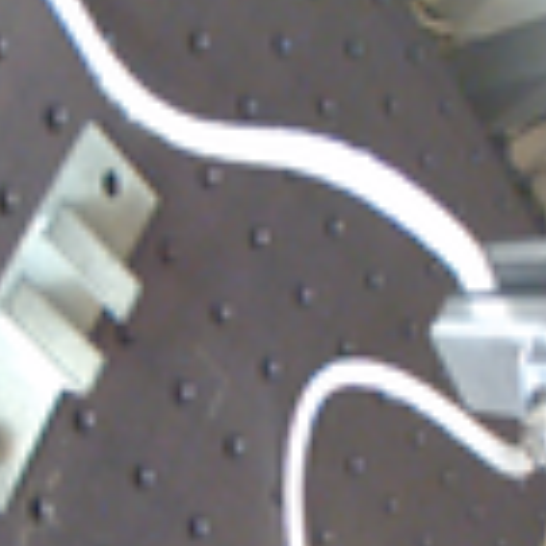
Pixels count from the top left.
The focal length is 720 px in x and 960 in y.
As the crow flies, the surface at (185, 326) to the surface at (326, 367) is 0.060 meters.
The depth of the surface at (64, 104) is 0.212 meters.
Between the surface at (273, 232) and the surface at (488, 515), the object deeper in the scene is the surface at (488, 515).
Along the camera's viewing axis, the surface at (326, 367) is 0.266 meters out.
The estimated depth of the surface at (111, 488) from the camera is 0.218 meters.
